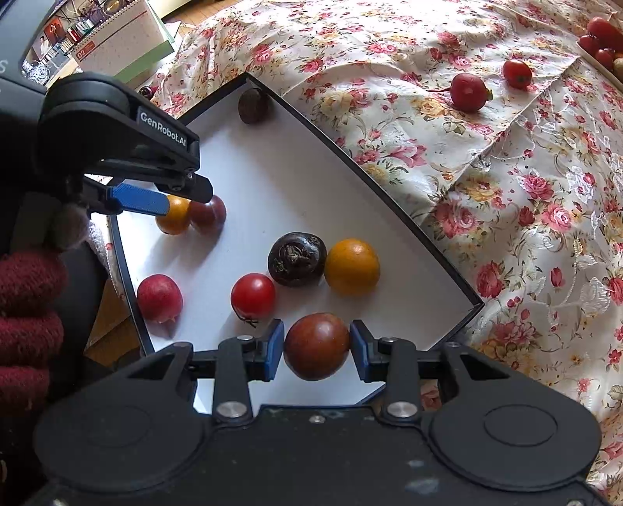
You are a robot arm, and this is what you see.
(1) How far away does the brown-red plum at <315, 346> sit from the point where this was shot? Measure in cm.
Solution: 11.5
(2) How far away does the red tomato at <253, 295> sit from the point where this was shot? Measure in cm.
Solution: 19.7
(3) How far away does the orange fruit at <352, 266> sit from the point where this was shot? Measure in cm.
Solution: 18.4
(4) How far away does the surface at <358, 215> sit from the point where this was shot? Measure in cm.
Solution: 22.4
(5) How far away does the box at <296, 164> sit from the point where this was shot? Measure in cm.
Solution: 25.4
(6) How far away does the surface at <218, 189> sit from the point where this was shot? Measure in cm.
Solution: 26.9
